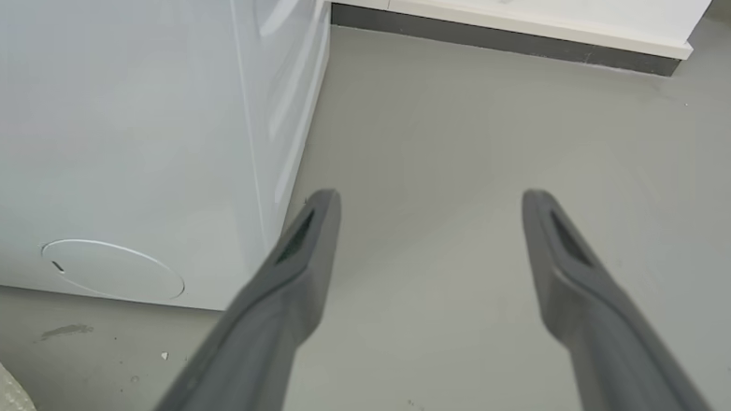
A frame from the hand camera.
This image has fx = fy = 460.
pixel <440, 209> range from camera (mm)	605
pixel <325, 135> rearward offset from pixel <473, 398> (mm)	224
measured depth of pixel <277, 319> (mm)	83
